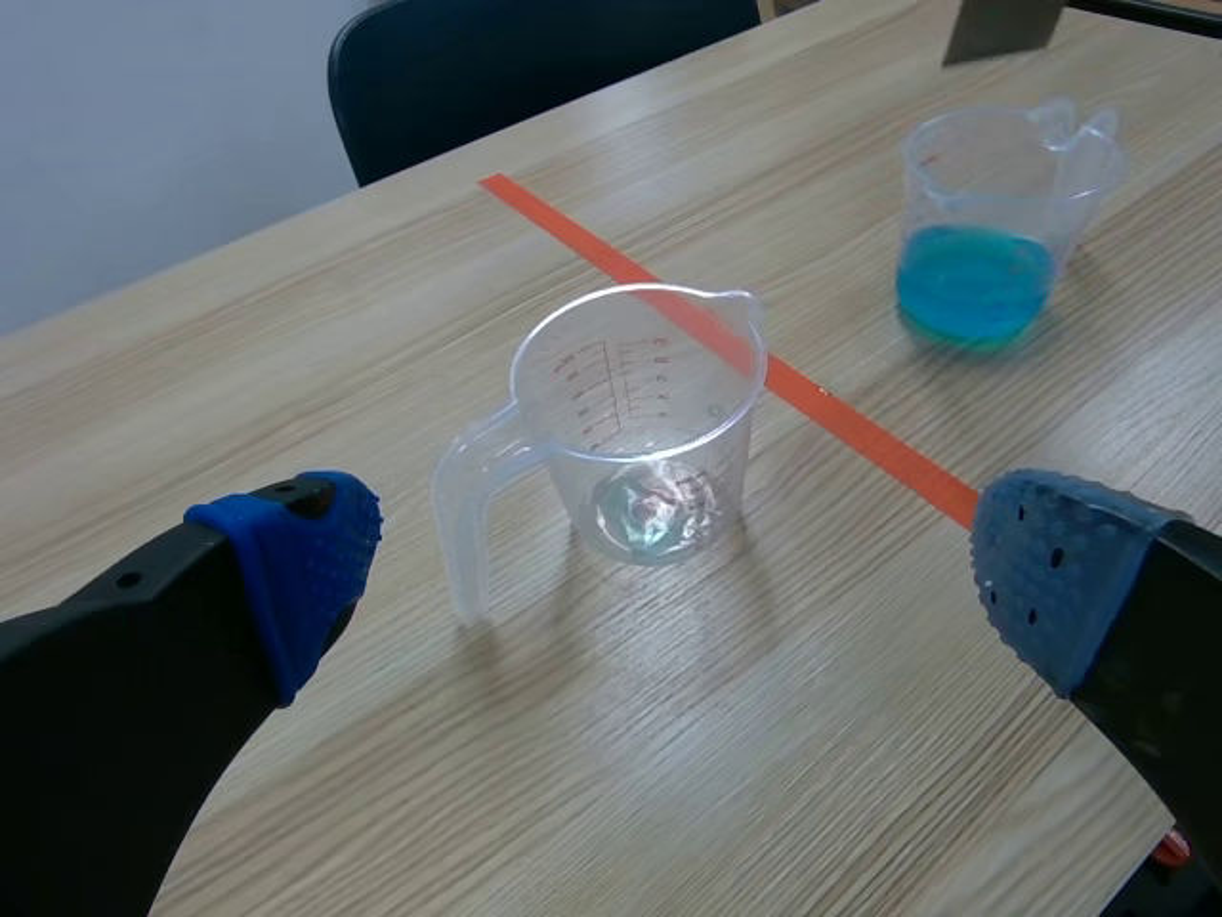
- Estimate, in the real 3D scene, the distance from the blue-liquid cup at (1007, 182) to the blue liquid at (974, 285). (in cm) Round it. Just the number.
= 8
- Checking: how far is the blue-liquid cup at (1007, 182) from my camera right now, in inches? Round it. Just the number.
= 16
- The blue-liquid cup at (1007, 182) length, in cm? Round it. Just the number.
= 12
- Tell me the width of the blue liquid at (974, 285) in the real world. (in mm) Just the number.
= 72
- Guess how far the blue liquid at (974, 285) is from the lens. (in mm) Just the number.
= 366
